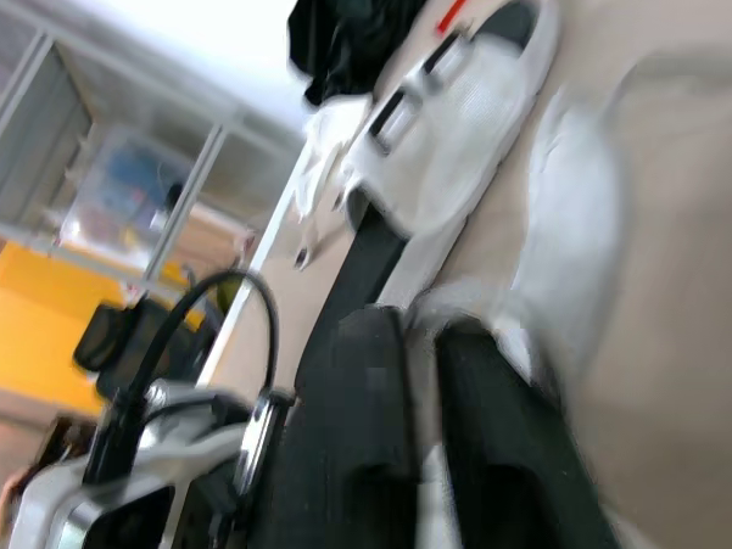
The distance between the lens and point [91, 539] is 6.1 inches.
Point [476, 136] lies at roughly 9.1 inches from the camera.
Between point [367, 90] and point [515, 31], the greater distance from the camera belongs to point [367, 90].
Point [61, 27] is at a depth of 37.3 inches.
From the look of it, point [357, 144] is 8.8 inches from the camera.
A string stretched from point [476, 136] to point [515, 31] would measure 2.4 inches.
Along the camera's viewing axis, point [584, 72] is 8.7 inches out.
